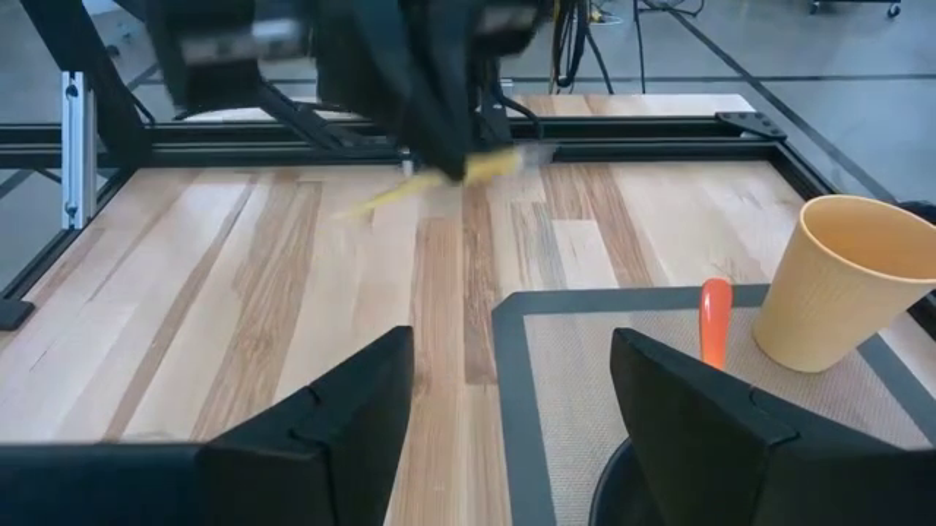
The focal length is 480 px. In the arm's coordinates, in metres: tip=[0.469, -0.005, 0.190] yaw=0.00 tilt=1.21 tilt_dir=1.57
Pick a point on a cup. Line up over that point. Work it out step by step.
Cup: at (856, 272)
Going straight down, the gripper lands: below the image
Gap right in the image: about 0.205 m
Gap up in the image: about 0.127 m
Image right, in the arm's axes = (cos(yaw), sin(yaw)) = (cos(0.00), sin(0.00)) = (1.000, 0.000)
Image up, in the arm's axes = (-sin(yaw), cos(yaw)) = (0.000, 1.000)
Move = gap right * image right + gap up * image up = 0.205 * (1.000, 0.000) + 0.127 * (0.000, 1.000) = (0.205, 0.127) m
Goal = tip + move = (0.469, -0.005) + (0.205, 0.127) = (0.674, 0.122) m
Distance to move = sqrt(0.205^2 + 0.127^2) = 0.241 m
Lined up already (within 0.02 m)? 0.241 >= 0.02, so no
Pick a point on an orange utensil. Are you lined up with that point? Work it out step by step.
Orange utensil: at (717, 290)
Going straight down, the gripper lands: below the image
Gap right in the image: about 0.115 m
Gap up in the image: about 0.104 m
Image right, in the arm's axes = (cos(yaw), sin(yaw)) = (cos(0.00), sin(0.00)) = (1.000, 0.000)
Image up, in the arm's axes = (-sin(yaw), cos(yaw)) = (0.000, 1.000)
Move = gap right * image right + gap up * image up = 0.115 * (1.000, 0.000) + 0.104 * (0.000, 1.000) = (0.115, 0.104) m
Goal = tip + move = (0.469, -0.005) + (0.115, 0.104) = (0.584, 0.099) m
Distance to move = sqrt(0.115^2 + 0.104^2) = 0.155 m
Lined up (within 0.02 m)? 0.155 >= 0.02, so no
